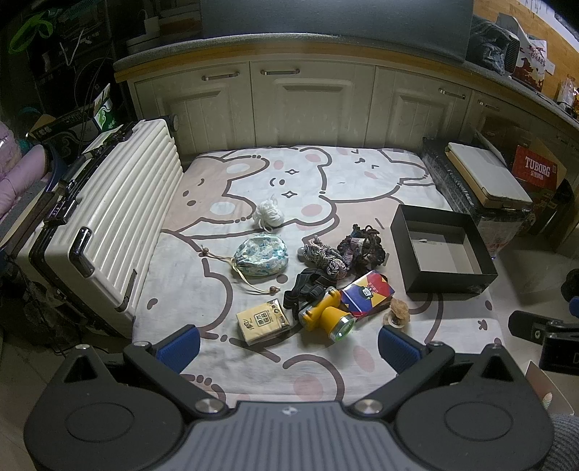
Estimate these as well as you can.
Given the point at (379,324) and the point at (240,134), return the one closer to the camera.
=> The closer one is the point at (379,324).
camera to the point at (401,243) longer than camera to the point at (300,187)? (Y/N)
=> N.
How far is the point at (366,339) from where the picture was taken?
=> That's 42.6 cm.
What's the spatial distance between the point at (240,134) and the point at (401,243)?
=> Close to 58.5 cm.
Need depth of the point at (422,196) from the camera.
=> Depth: 65.4 cm.
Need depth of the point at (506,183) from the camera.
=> 52.9 cm or so.
